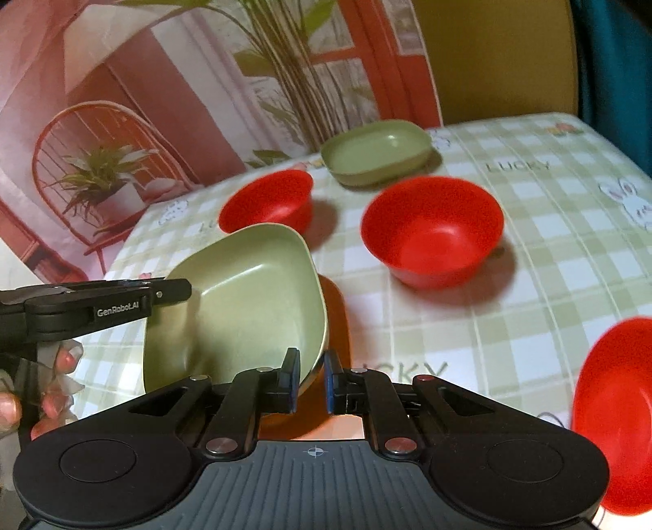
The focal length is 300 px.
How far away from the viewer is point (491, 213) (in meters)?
0.214

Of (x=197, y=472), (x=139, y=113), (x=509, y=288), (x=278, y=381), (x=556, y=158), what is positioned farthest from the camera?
(x=139, y=113)

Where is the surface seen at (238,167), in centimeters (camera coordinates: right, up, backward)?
(-15.2, 24.4, -59.9)

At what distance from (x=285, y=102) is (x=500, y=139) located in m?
0.367

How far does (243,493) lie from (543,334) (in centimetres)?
23.4

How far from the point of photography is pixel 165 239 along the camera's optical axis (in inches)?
19.29

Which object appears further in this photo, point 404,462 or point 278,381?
point 278,381

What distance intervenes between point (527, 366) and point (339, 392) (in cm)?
17.1

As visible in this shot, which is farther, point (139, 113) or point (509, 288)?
point (139, 113)

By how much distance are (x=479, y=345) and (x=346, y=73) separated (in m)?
0.457

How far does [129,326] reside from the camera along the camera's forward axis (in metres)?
0.370

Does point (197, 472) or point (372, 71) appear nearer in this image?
point (197, 472)

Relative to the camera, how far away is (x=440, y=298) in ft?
0.783

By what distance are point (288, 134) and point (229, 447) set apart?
57.1 centimetres

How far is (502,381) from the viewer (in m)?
0.177

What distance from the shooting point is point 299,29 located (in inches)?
14.13

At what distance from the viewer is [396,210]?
271mm

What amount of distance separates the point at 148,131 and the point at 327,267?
0.493 meters

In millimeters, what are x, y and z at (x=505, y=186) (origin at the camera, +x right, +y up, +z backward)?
(225, 113, -290)

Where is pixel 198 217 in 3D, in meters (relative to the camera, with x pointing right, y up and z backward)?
(-0.193, 0.115, -0.493)

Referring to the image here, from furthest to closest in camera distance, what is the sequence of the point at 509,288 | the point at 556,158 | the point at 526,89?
the point at 526,89 > the point at 556,158 > the point at 509,288

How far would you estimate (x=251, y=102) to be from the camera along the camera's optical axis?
475mm

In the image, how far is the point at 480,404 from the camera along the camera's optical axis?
0.067m
